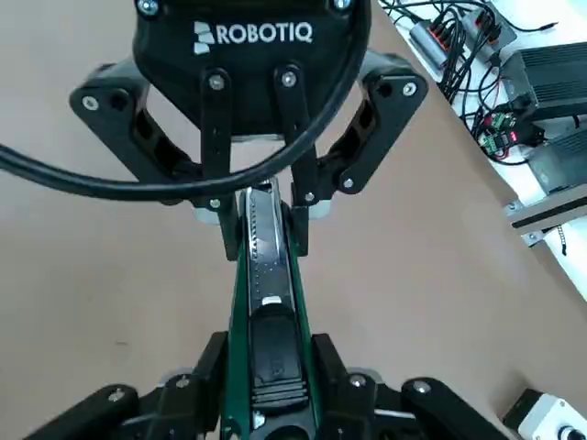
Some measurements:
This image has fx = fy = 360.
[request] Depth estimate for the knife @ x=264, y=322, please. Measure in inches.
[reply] roughly 5.7 inches
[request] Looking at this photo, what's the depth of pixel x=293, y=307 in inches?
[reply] roughly 5.9 inches
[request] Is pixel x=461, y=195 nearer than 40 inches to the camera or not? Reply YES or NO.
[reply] YES
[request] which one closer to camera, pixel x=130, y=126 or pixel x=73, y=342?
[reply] pixel x=130, y=126
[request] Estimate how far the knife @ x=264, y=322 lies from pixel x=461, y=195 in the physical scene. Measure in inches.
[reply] roughly 21.9 inches
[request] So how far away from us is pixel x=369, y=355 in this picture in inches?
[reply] roughly 21.2 inches
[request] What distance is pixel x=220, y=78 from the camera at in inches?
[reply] roughly 4.8 inches
